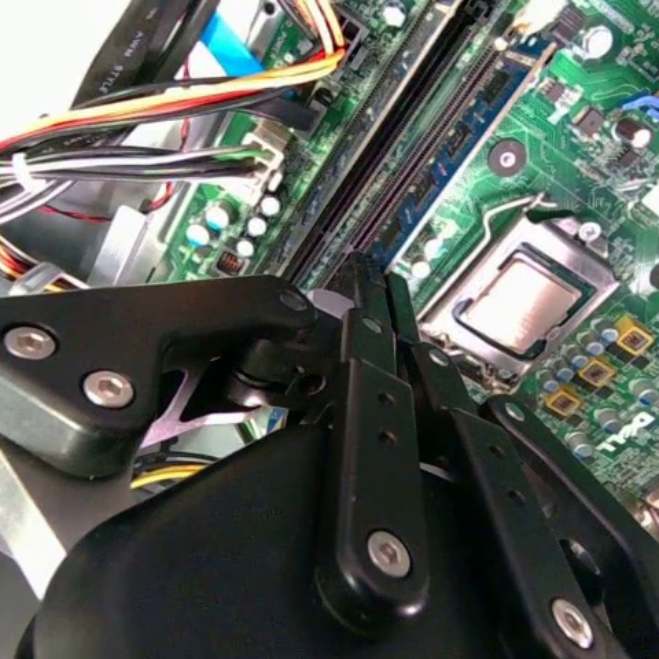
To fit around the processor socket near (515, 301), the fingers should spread six centimetres.
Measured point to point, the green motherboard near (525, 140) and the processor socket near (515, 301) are six centimetres apart.
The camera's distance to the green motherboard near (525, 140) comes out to seventeen centimetres.
